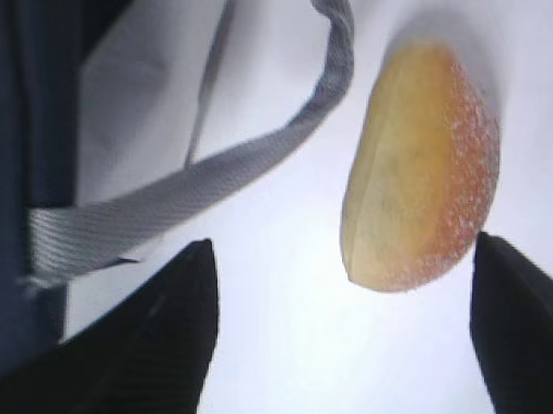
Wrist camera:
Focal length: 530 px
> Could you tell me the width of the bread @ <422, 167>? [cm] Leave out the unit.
5.9
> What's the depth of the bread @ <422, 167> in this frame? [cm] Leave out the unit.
21.4
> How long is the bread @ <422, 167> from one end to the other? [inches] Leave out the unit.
4.2
